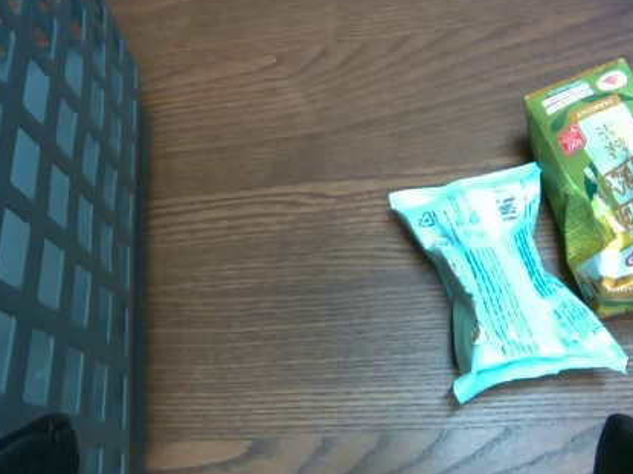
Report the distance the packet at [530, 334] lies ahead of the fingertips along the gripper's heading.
around 12.7 centimetres
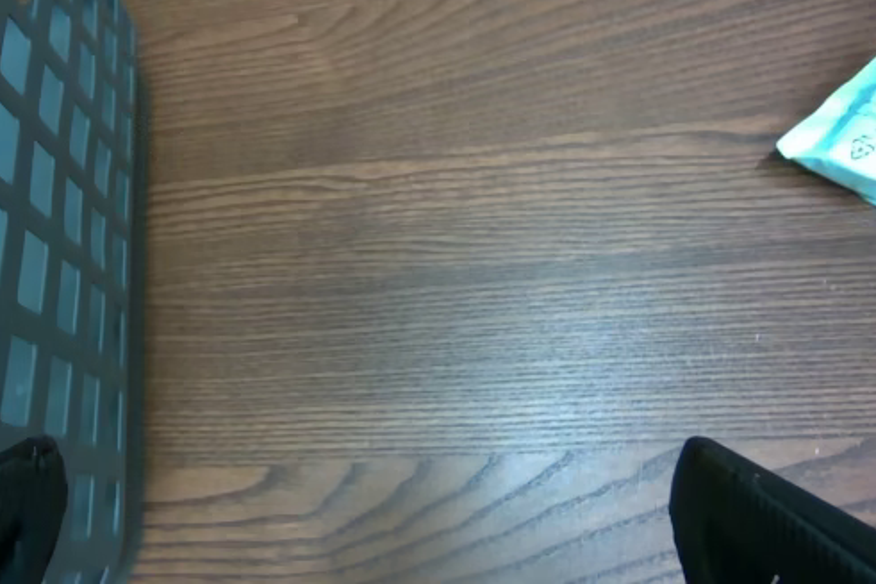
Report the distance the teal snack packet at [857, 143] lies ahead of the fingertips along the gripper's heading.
around 19.5 centimetres
